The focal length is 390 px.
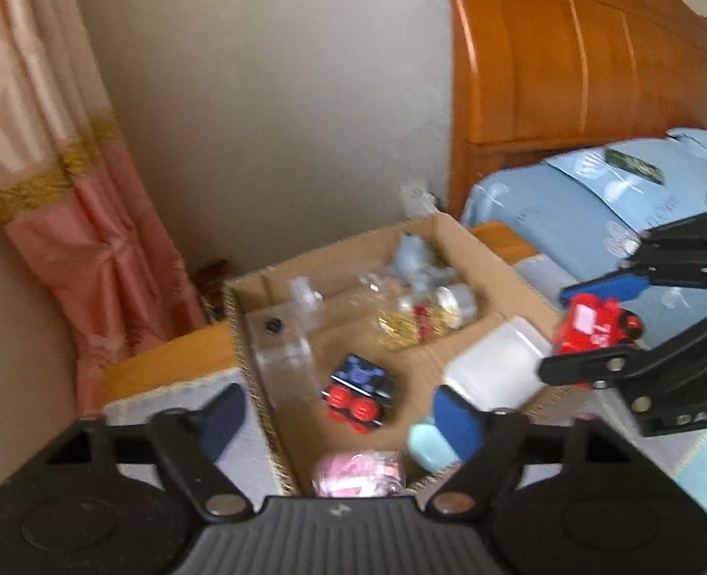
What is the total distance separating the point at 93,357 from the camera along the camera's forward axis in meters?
0.559

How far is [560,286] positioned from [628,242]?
37.7 cm

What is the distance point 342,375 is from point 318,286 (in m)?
0.131

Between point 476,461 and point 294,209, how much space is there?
91.5 centimetres

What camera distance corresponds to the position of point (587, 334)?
165 millimetres

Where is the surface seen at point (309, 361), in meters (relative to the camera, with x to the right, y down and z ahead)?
(-0.034, 0.058, 0.295)

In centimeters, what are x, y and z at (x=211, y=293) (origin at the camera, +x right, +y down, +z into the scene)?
(-34.3, 1.4, 89.3)

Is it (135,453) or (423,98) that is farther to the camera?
(423,98)

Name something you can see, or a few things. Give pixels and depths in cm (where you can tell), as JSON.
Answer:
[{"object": "pink bottle charm", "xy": [358, 474], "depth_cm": 23.2}, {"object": "cardboard box", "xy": [261, 392], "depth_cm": 28.2}, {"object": "white plastic container", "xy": [495, 366], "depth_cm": 28.7}, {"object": "blue-and-red toy block", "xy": [358, 395], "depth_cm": 28.8}, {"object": "clear round case", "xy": [282, 351]}]

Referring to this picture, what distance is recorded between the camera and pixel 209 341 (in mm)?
397

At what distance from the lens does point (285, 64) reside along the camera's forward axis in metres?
0.712

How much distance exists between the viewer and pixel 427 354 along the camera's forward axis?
13.79 inches

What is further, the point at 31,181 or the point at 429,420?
the point at 31,181

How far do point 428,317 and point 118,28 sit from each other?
77.4 centimetres

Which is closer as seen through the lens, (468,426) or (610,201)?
(468,426)

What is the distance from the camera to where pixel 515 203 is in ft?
2.417

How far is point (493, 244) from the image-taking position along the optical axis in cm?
49.3

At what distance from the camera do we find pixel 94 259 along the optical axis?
506mm
